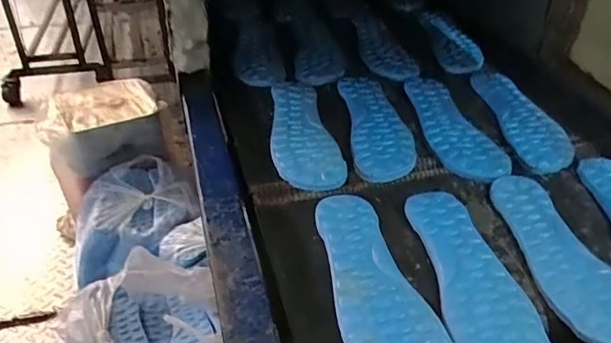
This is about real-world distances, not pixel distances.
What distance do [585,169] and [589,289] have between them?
202mm

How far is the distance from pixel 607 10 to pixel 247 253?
67.4 centimetres

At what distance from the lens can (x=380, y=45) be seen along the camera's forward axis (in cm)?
89.2

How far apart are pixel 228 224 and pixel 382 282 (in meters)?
0.167

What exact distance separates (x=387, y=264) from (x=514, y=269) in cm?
12.4

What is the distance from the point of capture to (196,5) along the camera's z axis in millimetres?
681

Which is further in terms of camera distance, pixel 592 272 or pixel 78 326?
pixel 78 326

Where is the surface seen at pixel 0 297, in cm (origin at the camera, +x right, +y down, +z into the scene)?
(-77.7, 32.4, 135.3)

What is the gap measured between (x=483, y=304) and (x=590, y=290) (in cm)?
10.5

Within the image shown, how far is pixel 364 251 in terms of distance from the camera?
497 millimetres

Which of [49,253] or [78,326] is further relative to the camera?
[49,253]

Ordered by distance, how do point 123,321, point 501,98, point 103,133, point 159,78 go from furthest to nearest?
point 159,78, point 103,133, point 123,321, point 501,98

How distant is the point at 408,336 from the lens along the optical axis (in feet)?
1.359

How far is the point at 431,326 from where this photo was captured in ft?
1.386

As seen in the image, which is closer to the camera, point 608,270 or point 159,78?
point 608,270

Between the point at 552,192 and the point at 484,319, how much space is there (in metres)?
0.236

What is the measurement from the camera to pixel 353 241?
50.8 cm

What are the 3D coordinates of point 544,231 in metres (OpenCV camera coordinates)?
(0.246, 0.061, 0.526)

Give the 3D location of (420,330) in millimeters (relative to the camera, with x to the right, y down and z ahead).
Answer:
(94, 130, 418)

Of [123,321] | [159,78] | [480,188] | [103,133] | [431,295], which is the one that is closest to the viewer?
[431,295]

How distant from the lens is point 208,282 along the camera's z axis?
85.0 centimetres

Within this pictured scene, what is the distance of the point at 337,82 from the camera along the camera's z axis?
0.785m

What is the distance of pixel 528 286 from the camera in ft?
1.561
